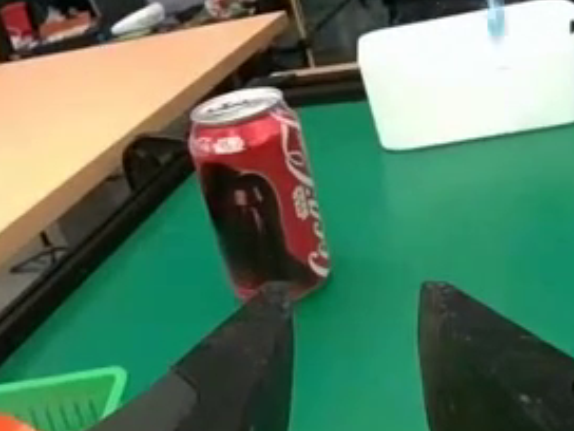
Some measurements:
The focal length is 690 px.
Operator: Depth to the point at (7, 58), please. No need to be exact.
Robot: 229 centimetres
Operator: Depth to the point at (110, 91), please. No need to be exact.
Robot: 101 centimetres
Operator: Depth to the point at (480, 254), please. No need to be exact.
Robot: 43 centimetres
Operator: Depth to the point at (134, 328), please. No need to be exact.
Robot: 44 centimetres
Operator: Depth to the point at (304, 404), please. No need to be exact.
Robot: 34 centimetres
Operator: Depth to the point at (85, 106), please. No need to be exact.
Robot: 95 centimetres
